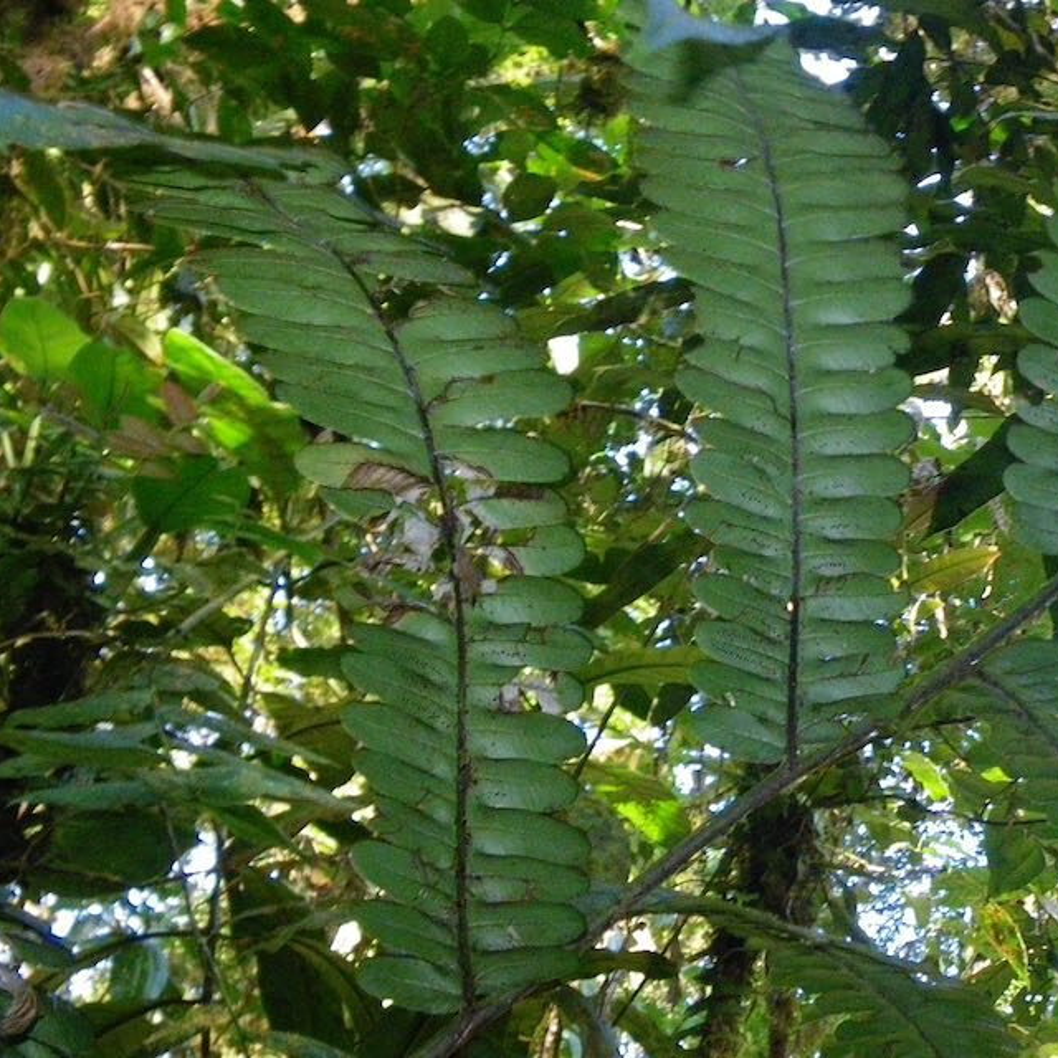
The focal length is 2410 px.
<question>How far does the camera sit from the green leaflet at (457, 519)?
A: 1.28 m B: 0.75 m</question>
<answer>A: 1.28 m</answer>
<question>How far does the camera sit from the point at (751, 642)?
A: 1.33 m B: 0.88 m</question>
<answer>A: 1.33 m</answer>
<question>How far does the camera sit from the point at (837, 457)?
A: 0.50 m B: 1.30 m C: 0.80 m</question>
<answer>B: 1.30 m</answer>
